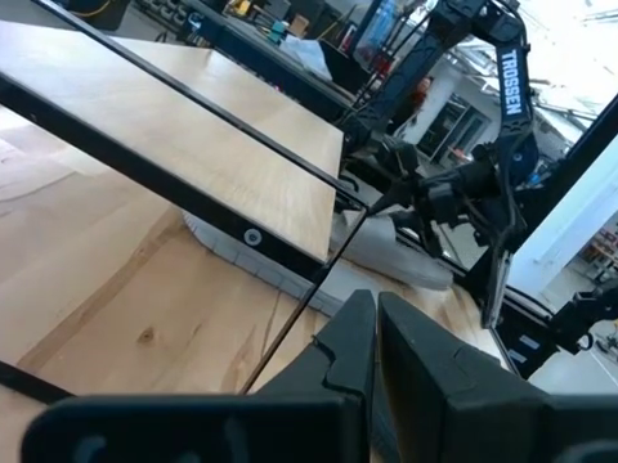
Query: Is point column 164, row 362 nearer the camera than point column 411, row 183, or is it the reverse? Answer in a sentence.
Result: I'd say point column 164, row 362.
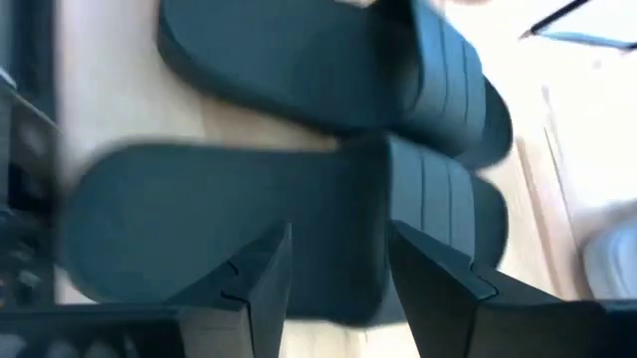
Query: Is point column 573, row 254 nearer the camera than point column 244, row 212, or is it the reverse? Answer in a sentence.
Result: I'd say point column 244, row 212.
